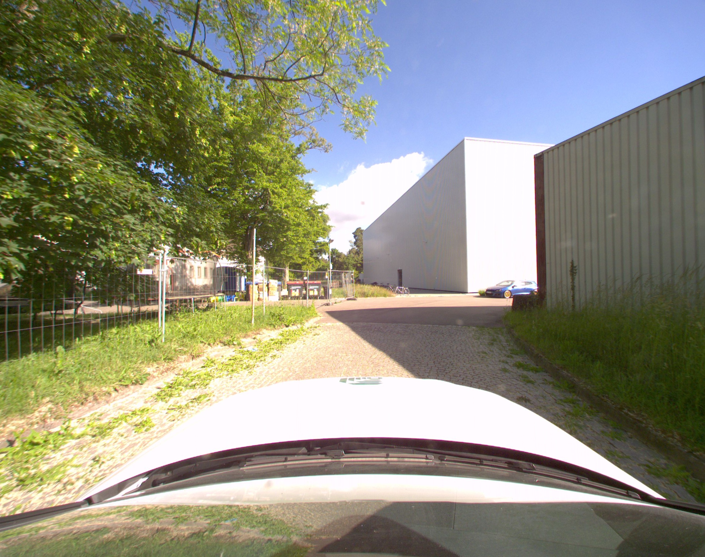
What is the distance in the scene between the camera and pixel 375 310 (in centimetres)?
1210

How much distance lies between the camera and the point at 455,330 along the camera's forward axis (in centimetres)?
742

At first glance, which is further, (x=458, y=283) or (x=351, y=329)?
(x=458, y=283)

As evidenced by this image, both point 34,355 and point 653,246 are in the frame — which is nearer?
point 34,355

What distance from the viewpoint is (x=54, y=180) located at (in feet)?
10.1

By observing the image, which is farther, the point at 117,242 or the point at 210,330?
the point at 210,330

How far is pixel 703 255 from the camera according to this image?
536cm

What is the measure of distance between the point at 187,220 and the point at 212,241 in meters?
0.72

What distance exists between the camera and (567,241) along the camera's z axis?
8.13 meters

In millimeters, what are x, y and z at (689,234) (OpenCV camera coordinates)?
(6975, -888, 5548)

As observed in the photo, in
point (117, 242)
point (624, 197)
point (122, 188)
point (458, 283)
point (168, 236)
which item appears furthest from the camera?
point (458, 283)

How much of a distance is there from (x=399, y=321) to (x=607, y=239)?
6.13 metres

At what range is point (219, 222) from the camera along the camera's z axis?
6.38m

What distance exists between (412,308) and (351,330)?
6066mm

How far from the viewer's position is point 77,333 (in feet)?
22.3

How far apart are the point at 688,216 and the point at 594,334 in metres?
4.16

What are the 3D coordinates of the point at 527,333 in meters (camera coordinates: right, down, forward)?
(3.83, 1.24, 5.93)

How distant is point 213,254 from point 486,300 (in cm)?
1655

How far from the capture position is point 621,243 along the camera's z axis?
676 centimetres

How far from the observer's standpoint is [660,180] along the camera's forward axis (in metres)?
5.99

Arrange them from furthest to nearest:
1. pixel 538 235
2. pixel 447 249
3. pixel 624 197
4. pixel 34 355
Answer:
pixel 447 249
pixel 538 235
pixel 624 197
pixel 34 355

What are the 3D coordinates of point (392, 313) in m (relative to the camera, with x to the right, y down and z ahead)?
(1.45, 1.50, 11.08)

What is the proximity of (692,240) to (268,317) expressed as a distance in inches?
409
